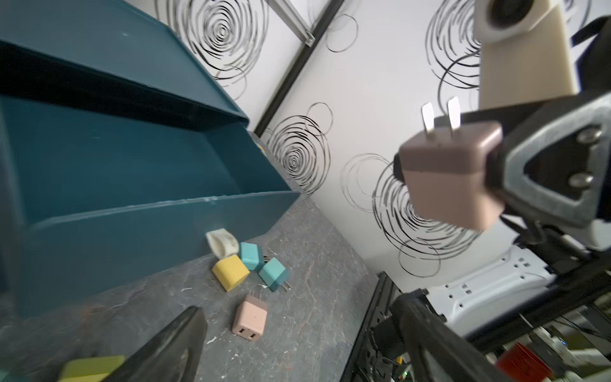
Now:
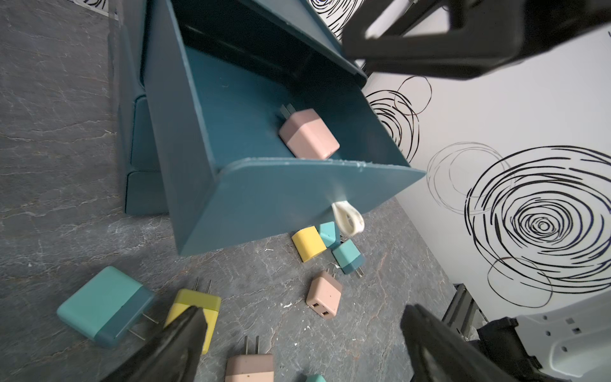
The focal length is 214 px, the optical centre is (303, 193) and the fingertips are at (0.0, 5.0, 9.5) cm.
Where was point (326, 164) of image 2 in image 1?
[163, 206]
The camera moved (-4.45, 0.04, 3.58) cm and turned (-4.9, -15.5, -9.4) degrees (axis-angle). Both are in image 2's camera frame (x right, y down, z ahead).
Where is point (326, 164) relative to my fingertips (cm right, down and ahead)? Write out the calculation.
Same point in image 1: (163, 206)
Lens distortion: small
Without the rotation = (163, 206) rotated by (4.9, 15.5, 9.4) degrees = (236, 171)
Disparity in x = 236 − 326 = -90 px
Pixels from centre = 236 − 303 = -67 px
Depth = (focal length × move right − pixels from centre × move ahead) / disparity = (214 × (-4.45) − (-67) × 3.58) / (-90) = (-952.3 − (-239.86)) / (-90) = -712.44 / (-90) = 7.9 cm
Right of the camera = (x − centre x) × depth / focal length = (326 − 303) × 7.9 / 214 = 0.8 cm
Down from the camera = (y − centre y) × depth / focal length = (164 − 193) × 7.9 / 214 = -1.1 cm
Offset = (right, down, depth) − fingertips = (0.8, -1.1, 7.9) − (0.0, 5.0, 9.5) = (0.8, -6.1, -1.6) cm
Between the fingers? no
